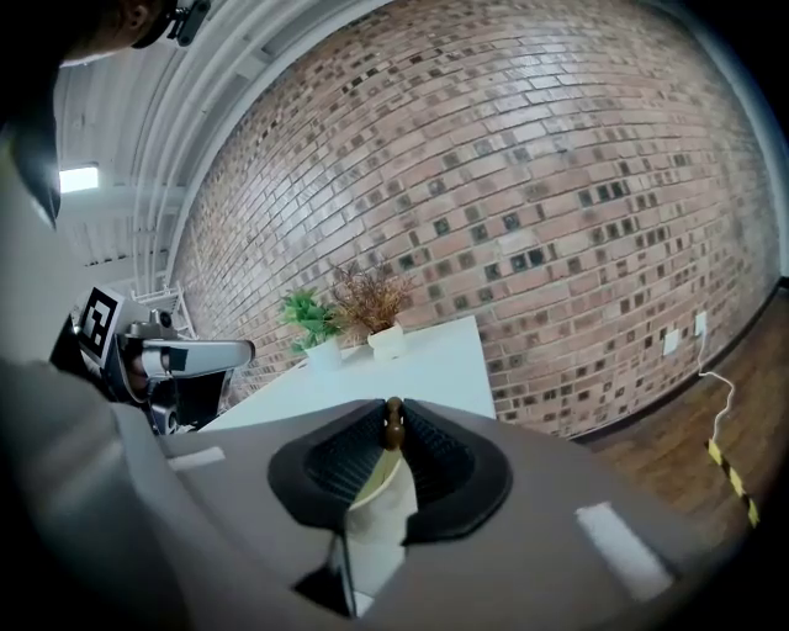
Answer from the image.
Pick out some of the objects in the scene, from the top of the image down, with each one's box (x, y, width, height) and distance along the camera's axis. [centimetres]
- brown potted plant: [332, 265, 80, 96]; 41.1 cm
- green potted plant: [284, 290, 57, 80]; 52.9 cm

